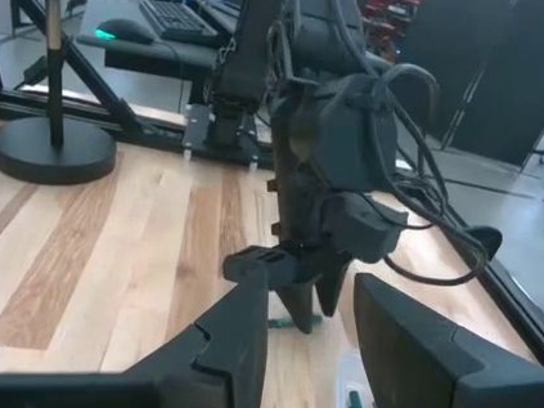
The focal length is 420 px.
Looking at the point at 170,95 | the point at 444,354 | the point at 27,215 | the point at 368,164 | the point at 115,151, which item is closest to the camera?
the point at 444,354

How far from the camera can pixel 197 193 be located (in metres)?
0.587

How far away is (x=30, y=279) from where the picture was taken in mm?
377

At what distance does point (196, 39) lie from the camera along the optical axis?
3.578ft

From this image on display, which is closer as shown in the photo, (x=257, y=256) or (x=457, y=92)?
(x=257, y=256)

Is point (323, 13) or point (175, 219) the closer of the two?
point (323, 13)

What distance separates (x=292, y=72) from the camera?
31.5cm

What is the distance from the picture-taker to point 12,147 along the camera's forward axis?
0.521 metres

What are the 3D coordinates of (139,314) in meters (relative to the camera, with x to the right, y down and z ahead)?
(-0.120, 0.100, 0.374)

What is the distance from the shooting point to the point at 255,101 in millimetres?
640

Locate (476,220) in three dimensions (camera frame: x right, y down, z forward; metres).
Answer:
(1.483, 0.122, 3.016)

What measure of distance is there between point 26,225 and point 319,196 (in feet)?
1.032

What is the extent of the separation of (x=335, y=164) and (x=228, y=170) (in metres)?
0.412

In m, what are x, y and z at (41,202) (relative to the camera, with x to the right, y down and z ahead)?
(-0.266, -0.001, 0.481)

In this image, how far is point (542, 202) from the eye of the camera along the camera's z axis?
3677mm

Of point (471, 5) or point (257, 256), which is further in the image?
point (471, 5)

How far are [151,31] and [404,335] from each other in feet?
3.696

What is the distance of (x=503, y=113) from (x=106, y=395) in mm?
4439

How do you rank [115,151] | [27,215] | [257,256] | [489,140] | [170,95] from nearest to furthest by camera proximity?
[257,256] → [27,215] → [115,151] → [170,95] → [489,140]

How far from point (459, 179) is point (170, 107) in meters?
3.316

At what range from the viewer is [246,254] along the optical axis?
332 mm

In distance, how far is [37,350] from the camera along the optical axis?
0.318 metres

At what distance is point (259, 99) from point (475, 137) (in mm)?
3943
